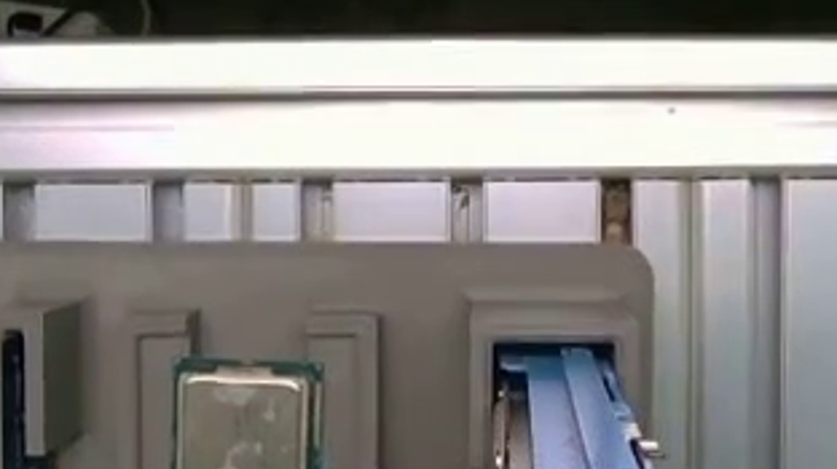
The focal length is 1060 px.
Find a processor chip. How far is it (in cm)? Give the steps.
Position in the image: (245, 446)
Edges: (175, 432), (317, 432)
Apparent size = 317 - 175 = 142 px
True size ≈ 3.6 cm
Depth = focal length · true size / apparent size = 1060 · 3.6 / 142 = 26.9 cm
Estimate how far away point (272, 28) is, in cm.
110.6
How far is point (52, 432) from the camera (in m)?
0.257
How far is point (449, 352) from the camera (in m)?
0.275
